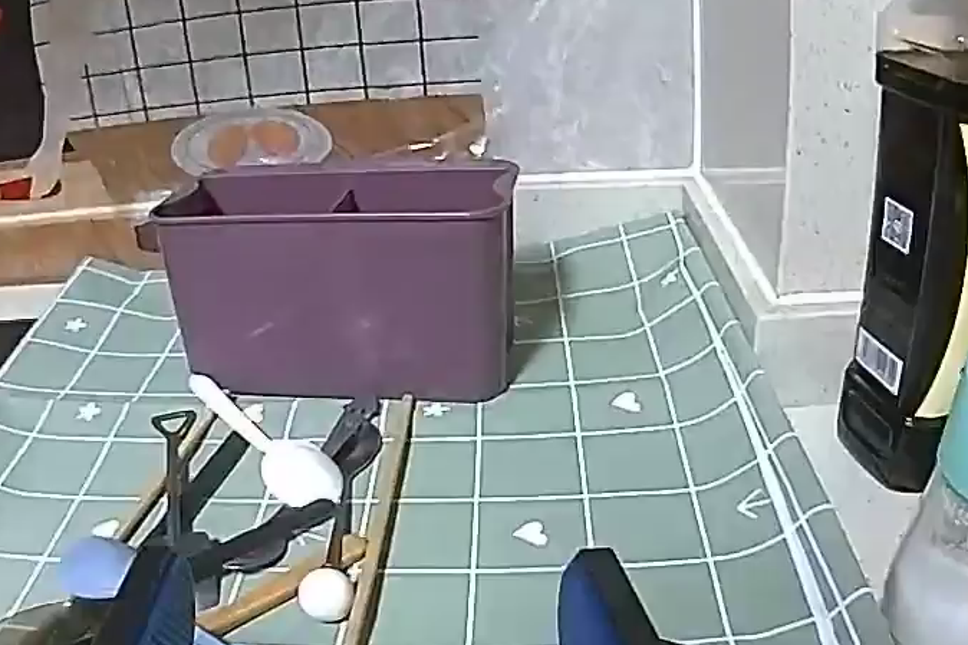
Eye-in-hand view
Q: is the purple utensil holder @ (358, 279) over 36 cm wide
A: no
